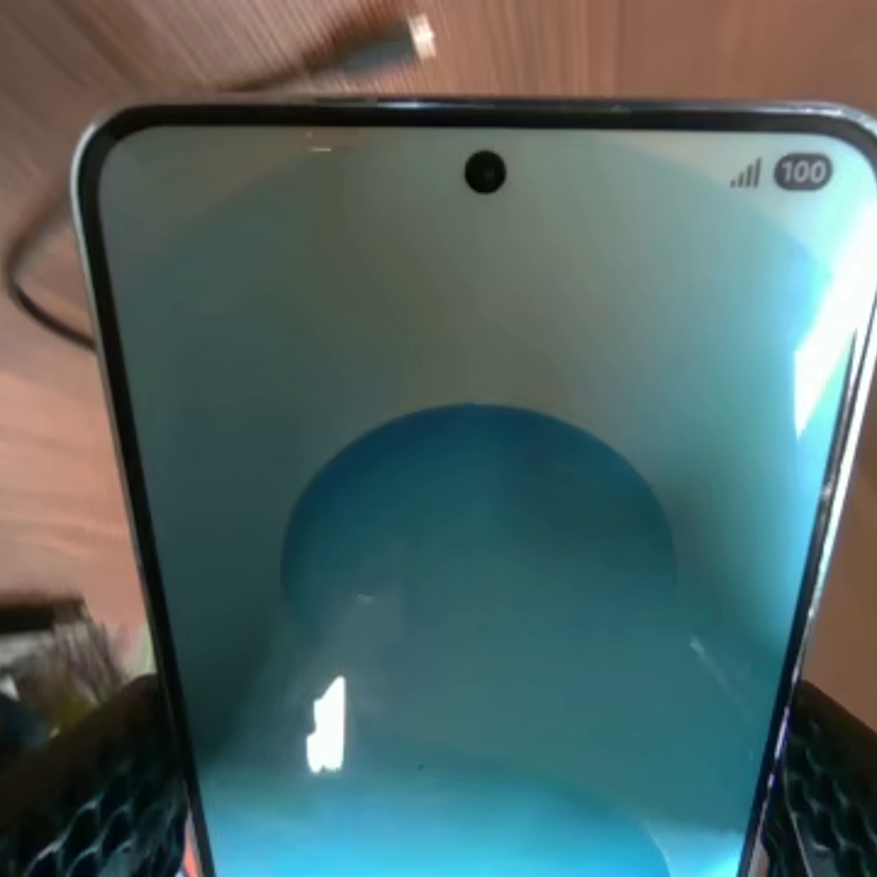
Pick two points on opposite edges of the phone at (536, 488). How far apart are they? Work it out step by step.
Physical span ≈ 7.1 cm
Edges: (125, 488), (841, 488)
Span in pixels = 841 - 125 = 716 px
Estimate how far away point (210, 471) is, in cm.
7.8
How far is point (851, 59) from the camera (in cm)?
43.1
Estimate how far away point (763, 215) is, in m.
0.067
